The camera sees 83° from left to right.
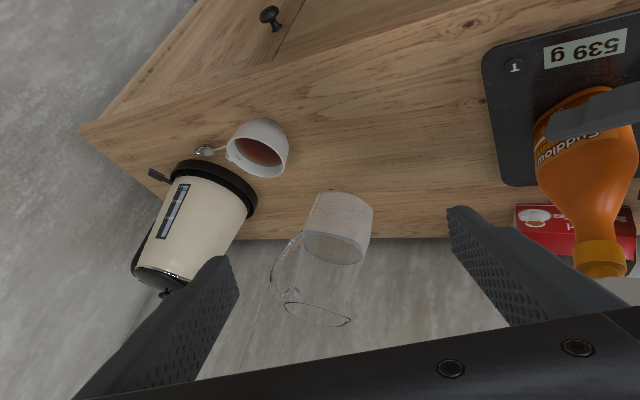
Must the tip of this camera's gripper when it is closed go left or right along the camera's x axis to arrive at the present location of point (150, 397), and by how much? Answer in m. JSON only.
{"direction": "left", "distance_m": 0.043}

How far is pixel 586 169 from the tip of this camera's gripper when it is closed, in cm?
26.2

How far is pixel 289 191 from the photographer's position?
0.690 metres

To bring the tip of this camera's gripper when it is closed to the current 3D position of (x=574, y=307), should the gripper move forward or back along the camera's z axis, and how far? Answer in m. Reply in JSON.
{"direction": "back", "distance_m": 0.099}

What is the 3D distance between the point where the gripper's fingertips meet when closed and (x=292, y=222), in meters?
0.611

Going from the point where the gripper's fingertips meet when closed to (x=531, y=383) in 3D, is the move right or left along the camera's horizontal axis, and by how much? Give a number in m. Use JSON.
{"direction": "right", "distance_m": 0.023}

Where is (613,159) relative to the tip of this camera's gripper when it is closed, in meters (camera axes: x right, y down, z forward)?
(0.236, -0.061, 0.120)

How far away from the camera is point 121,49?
3.280 feet

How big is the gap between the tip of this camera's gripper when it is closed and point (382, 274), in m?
0.559

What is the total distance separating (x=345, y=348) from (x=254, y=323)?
0.751 feet

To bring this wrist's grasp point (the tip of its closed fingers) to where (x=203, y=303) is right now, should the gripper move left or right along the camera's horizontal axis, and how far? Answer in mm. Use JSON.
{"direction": "left", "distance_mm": 57}

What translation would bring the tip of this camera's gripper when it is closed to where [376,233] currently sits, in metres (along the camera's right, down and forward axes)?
(0.105, 0.041, 0.550)

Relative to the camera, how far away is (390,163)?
54.9 cm

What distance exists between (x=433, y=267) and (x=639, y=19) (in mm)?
470

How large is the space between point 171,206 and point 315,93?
346mm

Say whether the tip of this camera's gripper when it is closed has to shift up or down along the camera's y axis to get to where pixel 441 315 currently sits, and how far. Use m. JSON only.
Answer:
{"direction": "down", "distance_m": 0.170}

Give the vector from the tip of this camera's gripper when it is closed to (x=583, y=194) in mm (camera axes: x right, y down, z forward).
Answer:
(215, -32, 125)

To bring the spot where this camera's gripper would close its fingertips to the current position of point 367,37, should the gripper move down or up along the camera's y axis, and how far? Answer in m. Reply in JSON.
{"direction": "up", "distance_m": 0.204}

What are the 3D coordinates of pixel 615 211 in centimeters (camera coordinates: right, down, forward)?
(24.5, 1.0, 30.0)

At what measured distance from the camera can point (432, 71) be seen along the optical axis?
1.328 ft
